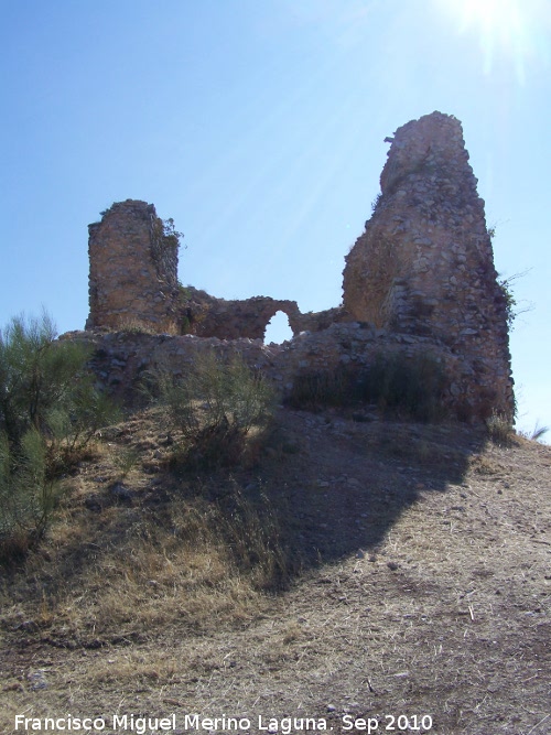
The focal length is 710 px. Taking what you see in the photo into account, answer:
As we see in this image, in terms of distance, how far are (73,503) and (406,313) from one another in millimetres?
6782

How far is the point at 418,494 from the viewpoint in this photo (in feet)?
24.2

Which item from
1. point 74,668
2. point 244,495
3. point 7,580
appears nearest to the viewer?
point 74,668

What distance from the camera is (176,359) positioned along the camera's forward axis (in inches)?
412

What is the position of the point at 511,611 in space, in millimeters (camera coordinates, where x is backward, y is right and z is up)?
(-4727, 1582, -1630)

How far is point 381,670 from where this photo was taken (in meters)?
4.12

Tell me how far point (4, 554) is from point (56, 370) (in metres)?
2.80

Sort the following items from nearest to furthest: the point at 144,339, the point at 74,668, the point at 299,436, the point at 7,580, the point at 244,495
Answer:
the point at 74,668 → the point at 7,580 → the point at 244,495 → the point at 299,436 → the point at 144,339

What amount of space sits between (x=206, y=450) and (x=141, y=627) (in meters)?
3.04

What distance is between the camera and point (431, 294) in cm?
1191

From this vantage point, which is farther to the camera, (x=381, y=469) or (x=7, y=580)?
(x=381, y=469)

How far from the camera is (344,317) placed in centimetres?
1612

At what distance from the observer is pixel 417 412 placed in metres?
10.1

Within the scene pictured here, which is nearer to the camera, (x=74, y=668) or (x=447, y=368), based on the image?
(x=74, y=668)

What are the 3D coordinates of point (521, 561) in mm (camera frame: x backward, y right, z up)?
(-5660, 1975, -1555)

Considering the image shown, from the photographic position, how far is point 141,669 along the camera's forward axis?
14.5 ft

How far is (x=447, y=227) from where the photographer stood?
1232 cm

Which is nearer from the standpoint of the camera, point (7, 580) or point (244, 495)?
point (7, 580)

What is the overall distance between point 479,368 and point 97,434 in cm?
632

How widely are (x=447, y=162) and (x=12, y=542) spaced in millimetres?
10330

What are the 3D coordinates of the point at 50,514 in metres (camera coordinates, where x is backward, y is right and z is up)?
(-6.46, -2.06, -1.34)

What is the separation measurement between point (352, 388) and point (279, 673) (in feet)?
21.7

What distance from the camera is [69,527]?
6516 mm
